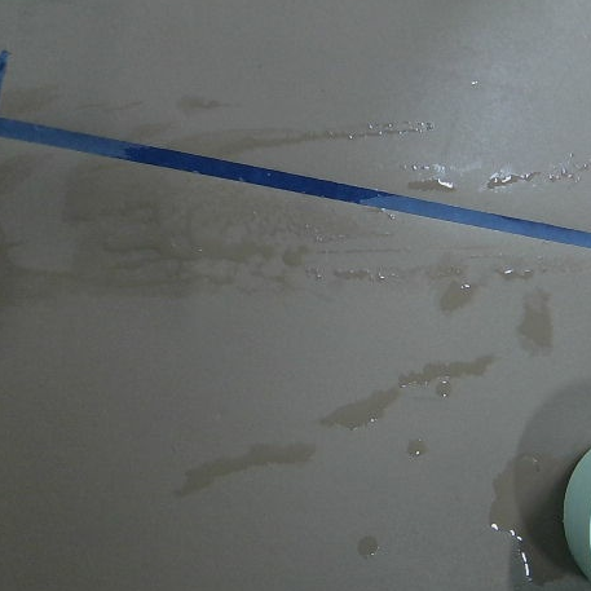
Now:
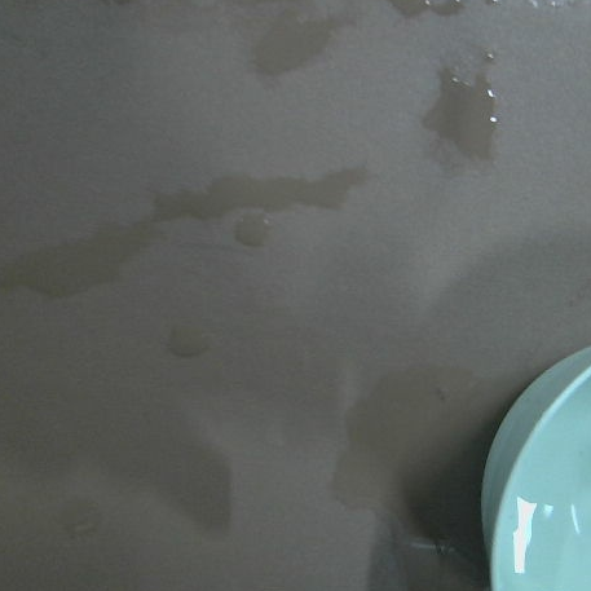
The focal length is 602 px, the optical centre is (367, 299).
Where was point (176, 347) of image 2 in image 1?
[411, 450]
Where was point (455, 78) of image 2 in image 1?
[531, 308]
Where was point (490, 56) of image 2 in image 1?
[546, 296]
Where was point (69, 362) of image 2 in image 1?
[360, 462]
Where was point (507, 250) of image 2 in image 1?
[561, 391]
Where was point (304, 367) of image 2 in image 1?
[471, 457]
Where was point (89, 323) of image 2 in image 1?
[370, 441]
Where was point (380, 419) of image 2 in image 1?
[509, 482]
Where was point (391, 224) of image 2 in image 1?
[507, 381]
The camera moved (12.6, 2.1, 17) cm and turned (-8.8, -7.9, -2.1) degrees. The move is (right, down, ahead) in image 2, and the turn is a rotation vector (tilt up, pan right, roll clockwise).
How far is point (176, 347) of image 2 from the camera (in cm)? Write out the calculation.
Match in image 1: (411, 450)
Lens distortion: small
Without the rotation = (411, 450) rotated by (8.8, 7.9, 2.1) degrees = (490, 359)
Shift in x = 490 - 176 = 314 px
Pixels from centre = 490 - 367 = 123 px
Depth = (focal length * move right - pixels from centre * move ahead) / shift = (602 * 12.6 - 123 * 17) / 314 = (7585.2 - 2091) / 314 = 5494.2 / 314 = 17.5 cm
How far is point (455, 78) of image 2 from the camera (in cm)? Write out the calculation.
Match in image 1: (531, 308)
Lens distortion: small
Without the rotation = (531, 308) rotated by (8.8, 7.9, 2.1) degrees = (628, 221)
Shift in x = 628 - 455 = 173 px
Pixels from centre = 628 - 367 = 261 px
Depth = (focal length * move right - pixels from centre * move ahead) / shift = (602 * 12.6 - 261 * 17) / 173 = (7585.2 - 4437) / 173 = 3148.2 / 173 = 18.2 cm
